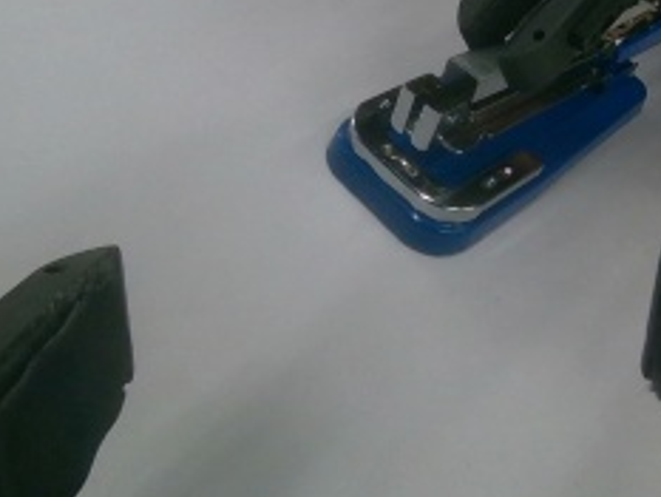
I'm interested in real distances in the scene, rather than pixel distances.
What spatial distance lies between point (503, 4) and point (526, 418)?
0.121 metres

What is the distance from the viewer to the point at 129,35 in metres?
0.228

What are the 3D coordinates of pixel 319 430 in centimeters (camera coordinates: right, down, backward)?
(-0.3, 4.5, -15.2)

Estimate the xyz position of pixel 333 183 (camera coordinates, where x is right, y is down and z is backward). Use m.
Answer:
(0.001, -0.021, -0.201)

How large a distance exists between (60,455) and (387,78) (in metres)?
0.197

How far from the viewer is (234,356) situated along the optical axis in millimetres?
160

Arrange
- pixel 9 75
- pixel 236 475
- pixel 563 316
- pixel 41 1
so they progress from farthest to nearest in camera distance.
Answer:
pixel 41 1
pixel 9 75
pixel 563 316
pixel 236 475

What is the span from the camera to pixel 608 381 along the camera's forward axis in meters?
0.174

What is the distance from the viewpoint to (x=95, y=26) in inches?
8.97

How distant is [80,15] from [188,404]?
161 mm

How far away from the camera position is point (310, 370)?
16.1cm

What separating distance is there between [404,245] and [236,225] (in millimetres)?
51

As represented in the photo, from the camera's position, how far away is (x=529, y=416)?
0.537 ft

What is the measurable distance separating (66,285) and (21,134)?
135 millimetres

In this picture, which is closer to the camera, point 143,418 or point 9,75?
point 143,418

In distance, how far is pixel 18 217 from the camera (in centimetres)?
17.3

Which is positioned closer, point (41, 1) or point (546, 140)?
point (546, 140)

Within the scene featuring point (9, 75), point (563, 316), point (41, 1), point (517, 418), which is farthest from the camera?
point (41, 1)

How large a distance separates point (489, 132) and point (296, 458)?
11.1 cm

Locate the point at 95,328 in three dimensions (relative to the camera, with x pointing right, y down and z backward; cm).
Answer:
(-3.1, 1.0, -8.1)

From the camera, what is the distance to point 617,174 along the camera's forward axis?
0.745ft

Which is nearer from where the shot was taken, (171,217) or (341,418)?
(341,418)

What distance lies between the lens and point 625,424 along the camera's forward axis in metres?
0.167
